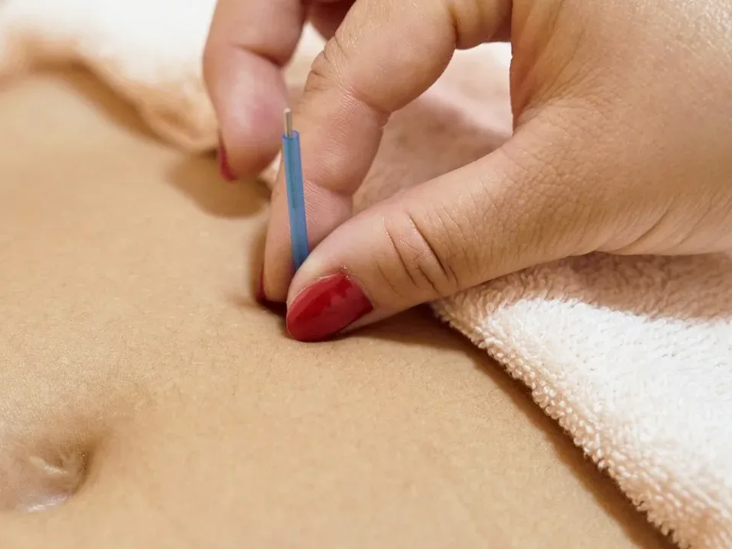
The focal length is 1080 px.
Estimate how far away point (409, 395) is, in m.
0.176
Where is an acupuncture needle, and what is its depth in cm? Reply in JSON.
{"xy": [295, 193], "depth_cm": 18.1}
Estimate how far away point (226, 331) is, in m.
0.187
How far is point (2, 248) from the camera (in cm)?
20.2
